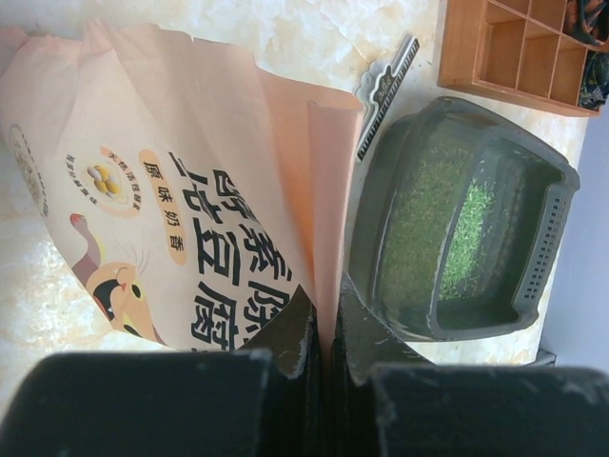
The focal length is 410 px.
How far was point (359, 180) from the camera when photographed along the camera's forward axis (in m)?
0.441

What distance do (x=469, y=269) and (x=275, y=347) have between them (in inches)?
22.18

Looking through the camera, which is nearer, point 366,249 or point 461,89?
point 366,249

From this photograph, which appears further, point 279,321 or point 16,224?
point 16,224

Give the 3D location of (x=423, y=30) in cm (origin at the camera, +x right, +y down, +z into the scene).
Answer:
(13.3, -22.0, 44.8)

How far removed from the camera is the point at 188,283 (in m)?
0.184

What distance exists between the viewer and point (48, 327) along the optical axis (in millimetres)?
311

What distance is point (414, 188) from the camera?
382mm

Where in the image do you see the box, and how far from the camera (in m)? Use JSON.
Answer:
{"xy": [550, 190], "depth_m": 0.535}

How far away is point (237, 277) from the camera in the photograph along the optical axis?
0.165 m

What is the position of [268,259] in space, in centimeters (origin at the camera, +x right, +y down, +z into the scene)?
(-1.3, 1.1, 15.0)

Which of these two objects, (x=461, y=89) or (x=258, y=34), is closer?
(x=258, y=34)

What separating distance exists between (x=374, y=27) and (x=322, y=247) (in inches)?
14.97

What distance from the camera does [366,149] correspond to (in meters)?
0.431

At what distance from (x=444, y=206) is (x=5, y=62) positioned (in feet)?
1.074

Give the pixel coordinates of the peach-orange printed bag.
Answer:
[156,190]

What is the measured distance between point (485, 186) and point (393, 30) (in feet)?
0.857

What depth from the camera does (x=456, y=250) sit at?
0.551 metres

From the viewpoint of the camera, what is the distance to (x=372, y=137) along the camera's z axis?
43.2 cm

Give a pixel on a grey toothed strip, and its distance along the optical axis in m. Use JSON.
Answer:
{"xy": [385, 86], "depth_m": 0.421}
